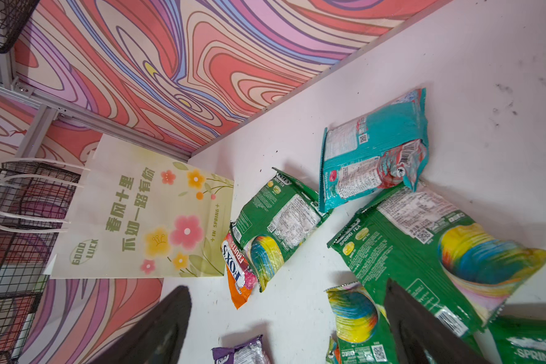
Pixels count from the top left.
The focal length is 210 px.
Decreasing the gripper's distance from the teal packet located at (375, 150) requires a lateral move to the right.
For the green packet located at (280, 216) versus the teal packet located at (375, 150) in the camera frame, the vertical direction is down.
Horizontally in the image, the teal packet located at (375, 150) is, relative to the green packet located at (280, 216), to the right.
